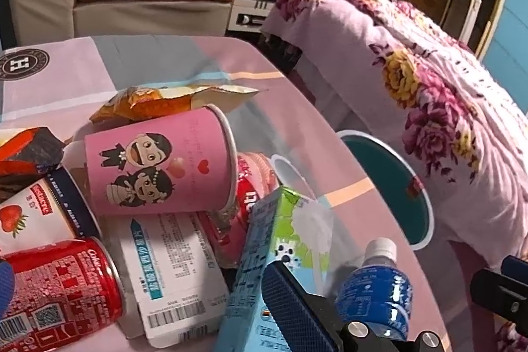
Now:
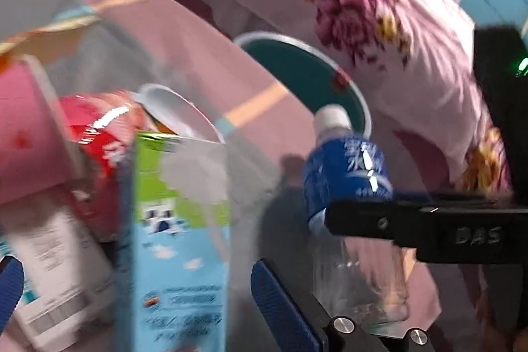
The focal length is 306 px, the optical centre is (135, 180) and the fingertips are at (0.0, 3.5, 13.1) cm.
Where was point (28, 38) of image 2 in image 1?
[204, 89]
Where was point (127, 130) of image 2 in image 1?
[262, 185]
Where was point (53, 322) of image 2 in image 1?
[168, 321]
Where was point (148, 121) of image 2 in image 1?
[277, 182]
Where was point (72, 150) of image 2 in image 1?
[234, 186]
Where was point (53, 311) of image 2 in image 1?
[171, 311]
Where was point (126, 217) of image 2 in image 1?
[254, 249]
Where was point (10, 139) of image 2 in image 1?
[193, 163]
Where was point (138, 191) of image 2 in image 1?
[275, 228]
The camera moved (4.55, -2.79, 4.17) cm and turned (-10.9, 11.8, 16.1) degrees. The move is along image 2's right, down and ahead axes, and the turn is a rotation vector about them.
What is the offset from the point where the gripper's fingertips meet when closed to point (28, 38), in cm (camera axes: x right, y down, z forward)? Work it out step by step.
Match in image 1: (204, 89)
Lens distortion: too large to triangulate
Depth by eye ≈ 14.9 cm
Right of the camera ≈ -5.9 cm
Down from the camera ≈ -7.9 cm
Offset = (right, down, depth) − fingertips = (-5.9, -7.9, 14.9) − (0.0, 3.5, 13.1) = (-5.9, -11.4, 1.8) cm
Between the fingers? no
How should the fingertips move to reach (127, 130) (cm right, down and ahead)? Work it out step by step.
Match in image 1: (262, 185)
Lens distortion: too large to triangulate
Depth by eye ≈ 18.0 cm
Right of the camera = (x − centre x) × depth / focal length = (127 − 135) × 18.0 / 306 = -0.5 cm
Down from the camera = (y − centre y) × depth / focal length = (130 − 180) × 18.0 / 306 = -2.9 cm
Offset = (right, down, depth) − fingertips = (-0.5, -2.9, 18.0) − (0.0, 3.5, 13.1) = (-0.5, -6.4, 4.9) cm
Between the fingers? no
